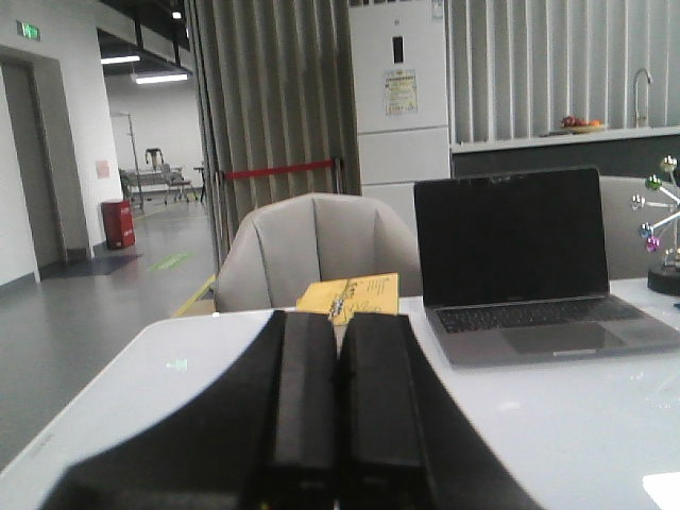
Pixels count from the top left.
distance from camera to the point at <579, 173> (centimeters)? 83.2 centimeters
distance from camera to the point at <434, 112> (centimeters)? 308.9 centimeters
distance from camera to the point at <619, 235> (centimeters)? 108.7 centimeters
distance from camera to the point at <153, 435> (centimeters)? 6.9 centimeters
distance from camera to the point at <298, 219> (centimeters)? 119.2 centimeters
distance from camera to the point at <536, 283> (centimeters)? 83.4 centimeters
